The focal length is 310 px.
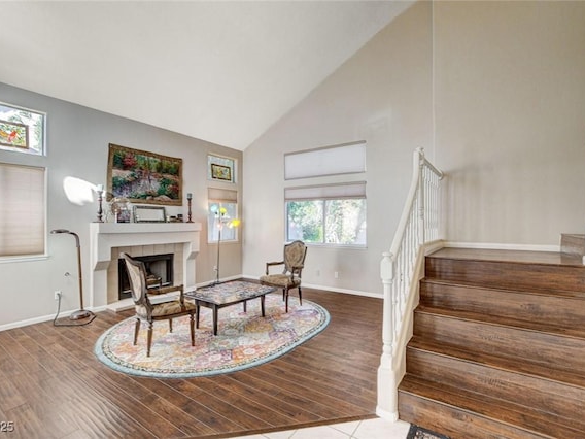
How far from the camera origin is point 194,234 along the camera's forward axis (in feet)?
19.5

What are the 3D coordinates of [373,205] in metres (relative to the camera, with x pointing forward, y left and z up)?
(5.52, -1.42, 0.25)

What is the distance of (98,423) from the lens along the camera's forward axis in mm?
2288

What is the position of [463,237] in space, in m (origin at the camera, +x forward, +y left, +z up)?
(4.13, -2.24, -0.24)

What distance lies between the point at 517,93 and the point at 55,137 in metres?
6.15

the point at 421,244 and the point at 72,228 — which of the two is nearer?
the point at 421,244

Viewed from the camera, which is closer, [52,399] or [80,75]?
[52,399]

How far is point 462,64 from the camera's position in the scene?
4.17 metres

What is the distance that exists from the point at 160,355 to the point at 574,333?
3594 millimetres

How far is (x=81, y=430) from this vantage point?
7.26ft

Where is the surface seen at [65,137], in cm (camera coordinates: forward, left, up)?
(444, 330, 119)

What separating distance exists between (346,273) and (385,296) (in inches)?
137

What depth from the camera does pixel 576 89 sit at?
11.9 feet

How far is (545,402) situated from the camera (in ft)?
6.80

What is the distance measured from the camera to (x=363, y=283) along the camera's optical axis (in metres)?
5.62

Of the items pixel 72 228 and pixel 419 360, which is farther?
pixel 72 228

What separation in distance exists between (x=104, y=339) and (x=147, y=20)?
12.8 ft

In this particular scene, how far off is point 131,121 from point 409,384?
544 centimetres

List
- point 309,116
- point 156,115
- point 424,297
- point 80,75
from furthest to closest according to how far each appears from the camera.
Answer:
1. point 309,116
2. point 156,115
3. point 80,75
4. point 424,297

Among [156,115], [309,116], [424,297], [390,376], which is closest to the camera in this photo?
[390,376]

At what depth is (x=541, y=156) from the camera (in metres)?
3.75

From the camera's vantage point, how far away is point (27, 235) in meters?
4.10

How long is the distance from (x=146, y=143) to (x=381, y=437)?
5.37 metres
